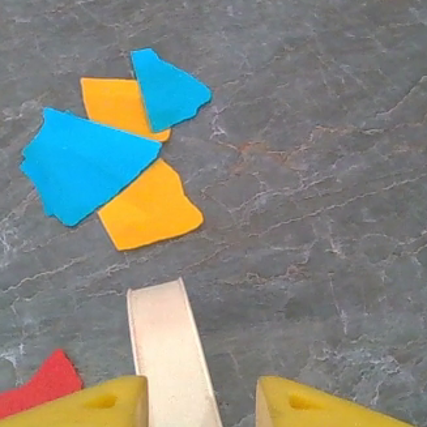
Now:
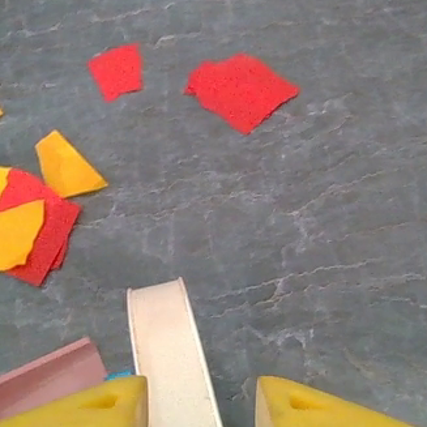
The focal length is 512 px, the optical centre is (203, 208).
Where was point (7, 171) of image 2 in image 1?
out of view
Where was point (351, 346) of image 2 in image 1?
[62, 352]
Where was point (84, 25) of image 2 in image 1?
out of view
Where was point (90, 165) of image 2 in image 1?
out of view
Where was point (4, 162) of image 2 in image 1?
out of view
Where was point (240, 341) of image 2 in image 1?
out of view
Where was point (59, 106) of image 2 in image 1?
out of view
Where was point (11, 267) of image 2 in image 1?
out of view
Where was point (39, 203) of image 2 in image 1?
out of view
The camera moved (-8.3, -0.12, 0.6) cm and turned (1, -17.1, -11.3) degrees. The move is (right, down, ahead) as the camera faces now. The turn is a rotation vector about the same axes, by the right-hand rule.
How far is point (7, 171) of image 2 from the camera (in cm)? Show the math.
In image 1: out of view, so can't triangulate
Estimated depth ≈ 35.2 cm
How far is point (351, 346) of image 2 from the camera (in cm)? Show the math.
In image 1: (62, 352)
Lens distortion: small
Corrected for the turn = (62, 352) rotated by (-1, 17.1, 11.3) degrees = (192, 341)
Shift in x = 192 − 351 = -159 px
Pixels from centre = 192 − 203 = -11 px
Depth = (focal length × move right − pixels from centre × move ahead) / shift = (512 × (-8.3) − (-11) × 0.6) / (-159) = (-4249.6 − (-6.6)) / (-159) = -4243 / (-159) = 26.7 cm
